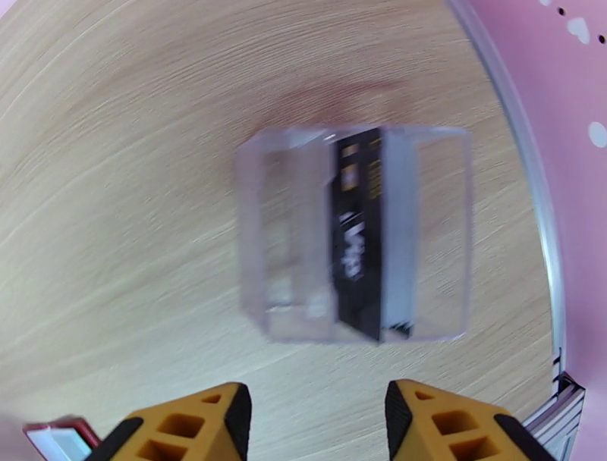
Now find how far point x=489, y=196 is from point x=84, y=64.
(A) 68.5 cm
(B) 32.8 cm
B
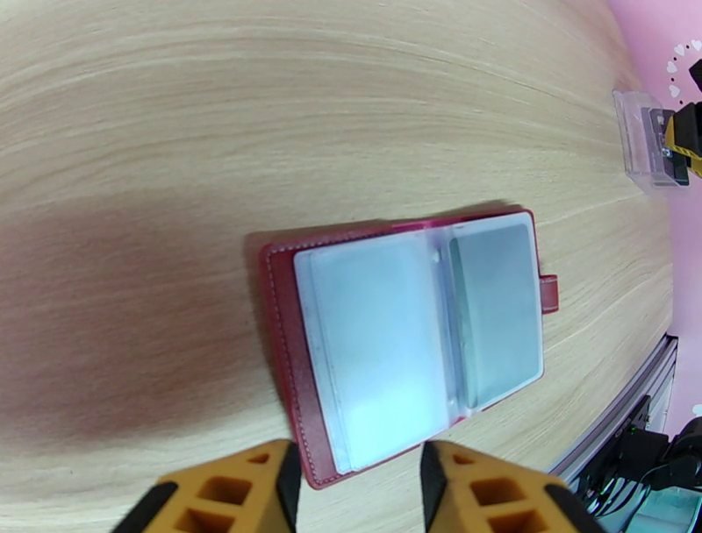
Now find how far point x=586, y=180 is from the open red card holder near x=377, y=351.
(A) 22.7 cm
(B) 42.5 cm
A
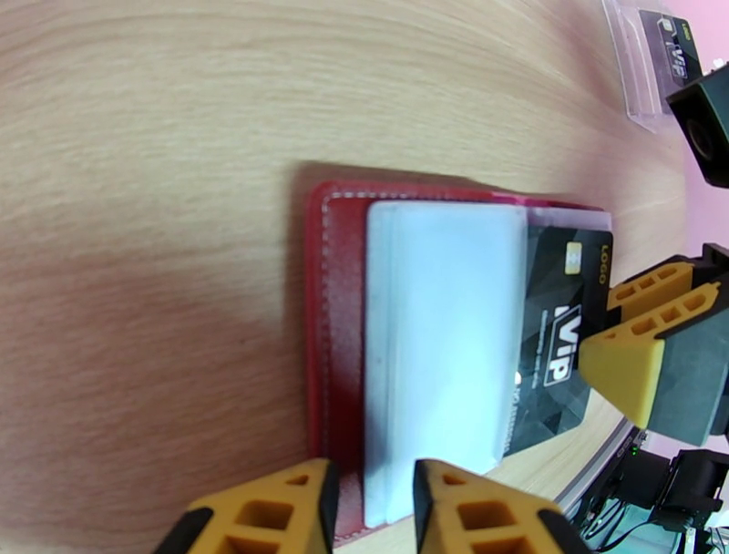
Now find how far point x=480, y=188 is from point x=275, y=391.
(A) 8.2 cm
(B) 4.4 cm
A
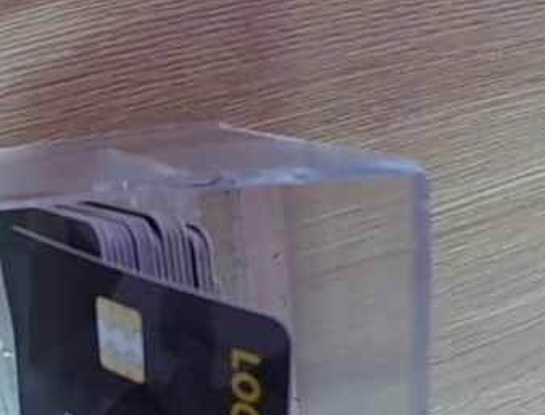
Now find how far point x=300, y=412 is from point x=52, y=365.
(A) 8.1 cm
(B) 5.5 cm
A
